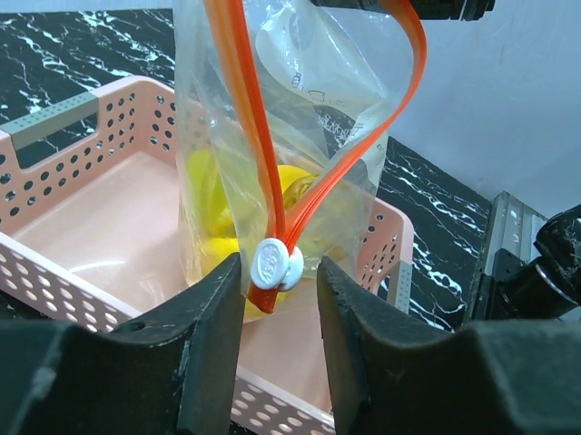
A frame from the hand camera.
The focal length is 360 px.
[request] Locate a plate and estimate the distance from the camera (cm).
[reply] Not found
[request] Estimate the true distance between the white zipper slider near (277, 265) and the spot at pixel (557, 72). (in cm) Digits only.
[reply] 63.8
